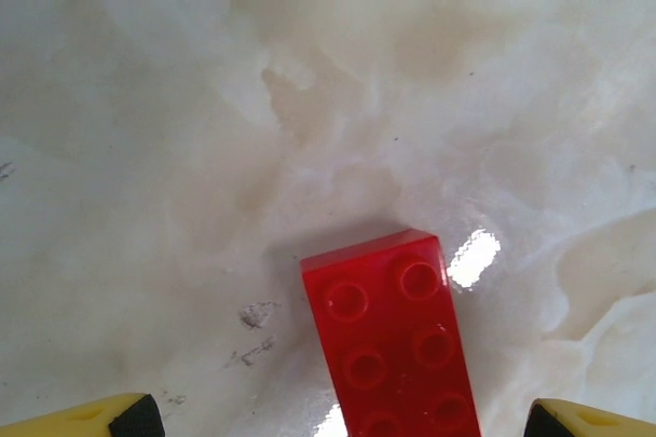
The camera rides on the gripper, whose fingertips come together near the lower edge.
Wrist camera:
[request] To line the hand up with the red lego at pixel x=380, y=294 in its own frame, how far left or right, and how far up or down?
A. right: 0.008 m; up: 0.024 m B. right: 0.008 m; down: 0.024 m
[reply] A
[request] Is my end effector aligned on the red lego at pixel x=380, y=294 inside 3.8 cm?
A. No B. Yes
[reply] B
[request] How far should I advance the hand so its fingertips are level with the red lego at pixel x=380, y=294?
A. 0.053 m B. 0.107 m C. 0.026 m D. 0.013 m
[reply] D
